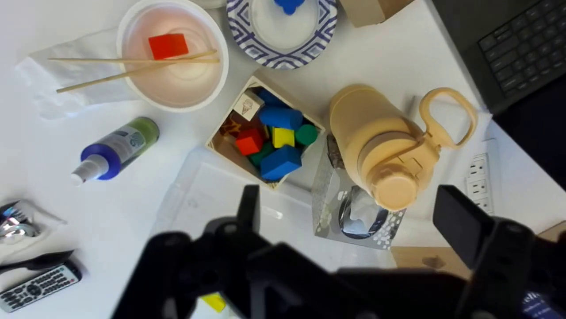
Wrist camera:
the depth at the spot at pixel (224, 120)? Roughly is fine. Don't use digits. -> Five hundred four millimetres.
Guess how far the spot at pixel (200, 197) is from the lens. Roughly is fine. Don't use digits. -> Five hundred twenty-seven millimetres.
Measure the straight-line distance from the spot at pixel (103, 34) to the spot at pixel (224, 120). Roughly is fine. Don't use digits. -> Two hundred twenty-two millimetres.
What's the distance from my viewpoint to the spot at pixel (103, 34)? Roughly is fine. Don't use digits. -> Four hundred ninety millimetres.
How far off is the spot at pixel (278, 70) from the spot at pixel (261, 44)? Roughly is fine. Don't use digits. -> Forty-six millimetres.
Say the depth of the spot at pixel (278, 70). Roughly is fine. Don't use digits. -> Four hundred ninety-eight millimetres.
